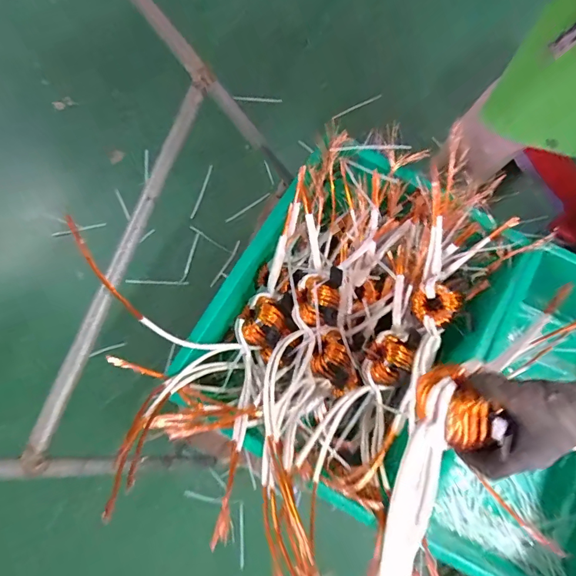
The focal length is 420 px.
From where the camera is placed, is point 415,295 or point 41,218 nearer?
point 415,295

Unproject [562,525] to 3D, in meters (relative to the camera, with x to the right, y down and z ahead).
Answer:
(0.529, 0.457, 0.820)

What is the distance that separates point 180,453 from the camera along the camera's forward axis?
77.0cm

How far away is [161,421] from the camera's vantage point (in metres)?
0.592

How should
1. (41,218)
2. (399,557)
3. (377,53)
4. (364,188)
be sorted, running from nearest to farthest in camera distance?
1. (399,557)
2. (364,188)
3. (41,218)
4. (377,53)

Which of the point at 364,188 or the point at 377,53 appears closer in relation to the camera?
the point at 364,188

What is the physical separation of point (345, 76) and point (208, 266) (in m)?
0.751

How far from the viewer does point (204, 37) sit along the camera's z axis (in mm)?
1195

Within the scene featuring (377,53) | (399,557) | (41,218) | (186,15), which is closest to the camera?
(399,557)

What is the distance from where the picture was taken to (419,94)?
1.335 metres

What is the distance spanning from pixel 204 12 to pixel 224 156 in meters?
0.461

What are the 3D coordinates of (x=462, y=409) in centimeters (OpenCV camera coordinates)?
(16.5, 11.5, 40.2)

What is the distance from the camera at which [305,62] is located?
123.0 centimetres

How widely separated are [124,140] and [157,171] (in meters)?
0.861

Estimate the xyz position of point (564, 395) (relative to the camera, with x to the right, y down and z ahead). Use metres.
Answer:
(0.234, 0.091, 0.360)

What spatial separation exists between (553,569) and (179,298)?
95.1 cm

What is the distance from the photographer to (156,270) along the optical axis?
1.080 m

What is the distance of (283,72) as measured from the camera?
3.927 ft

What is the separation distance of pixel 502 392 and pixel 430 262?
385mm

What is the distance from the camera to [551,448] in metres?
0.364

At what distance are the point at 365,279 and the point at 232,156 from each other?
614mm

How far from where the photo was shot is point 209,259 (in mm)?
1093

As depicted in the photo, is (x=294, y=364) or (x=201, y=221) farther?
(x=201, y=221)
